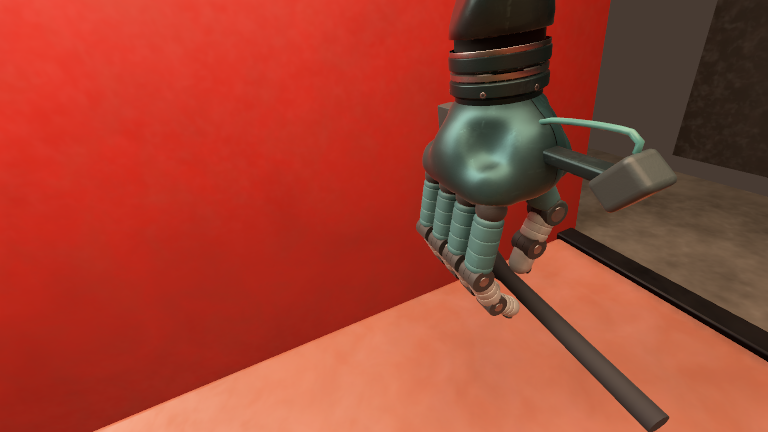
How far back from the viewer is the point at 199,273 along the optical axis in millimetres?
1136

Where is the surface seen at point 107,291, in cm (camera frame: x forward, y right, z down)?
(105.1, -89.2, 24.4)

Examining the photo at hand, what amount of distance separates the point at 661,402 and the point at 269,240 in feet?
3.64

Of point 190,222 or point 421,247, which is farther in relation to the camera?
point 421,247

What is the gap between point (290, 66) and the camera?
96.9 centimetres

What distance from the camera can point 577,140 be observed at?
1522mm

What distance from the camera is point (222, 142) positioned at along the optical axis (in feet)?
3.25

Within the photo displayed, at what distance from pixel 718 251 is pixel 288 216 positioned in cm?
198.6

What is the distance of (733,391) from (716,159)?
2.80 meters

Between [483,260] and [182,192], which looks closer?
[483,260]

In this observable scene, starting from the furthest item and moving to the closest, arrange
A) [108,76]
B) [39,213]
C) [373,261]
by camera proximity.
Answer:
[373,261]
[39,213]
[108,76]

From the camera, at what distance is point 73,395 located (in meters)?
1.16

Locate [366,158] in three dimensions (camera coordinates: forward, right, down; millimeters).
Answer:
(1180, -63, -208)

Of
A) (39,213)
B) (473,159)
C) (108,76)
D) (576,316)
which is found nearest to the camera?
(473,159)

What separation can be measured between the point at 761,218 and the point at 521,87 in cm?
243.4

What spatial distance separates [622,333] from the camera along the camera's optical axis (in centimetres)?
35.0

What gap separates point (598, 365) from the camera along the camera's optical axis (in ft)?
0.66

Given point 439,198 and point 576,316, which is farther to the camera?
point 576,316

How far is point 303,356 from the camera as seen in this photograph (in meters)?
0.39

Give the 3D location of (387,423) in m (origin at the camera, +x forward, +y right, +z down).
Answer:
(0.310, 0.003, 0.197)

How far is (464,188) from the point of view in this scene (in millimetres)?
201

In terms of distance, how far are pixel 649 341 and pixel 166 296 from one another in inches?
51.39

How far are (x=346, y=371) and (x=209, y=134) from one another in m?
0.87
